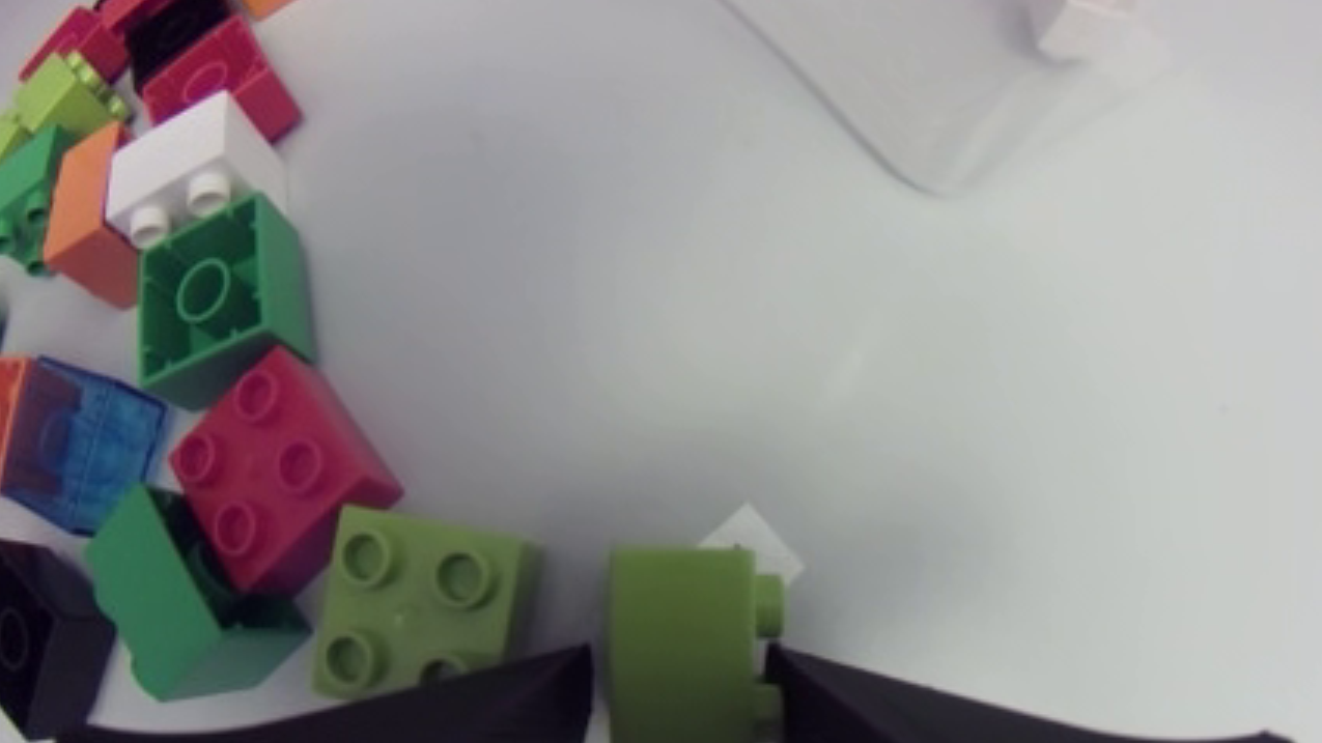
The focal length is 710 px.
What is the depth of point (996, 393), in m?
0.131
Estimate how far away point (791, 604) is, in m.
0.122
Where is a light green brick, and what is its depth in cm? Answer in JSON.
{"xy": [682, 663], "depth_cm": 8.6}
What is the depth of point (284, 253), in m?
0.117
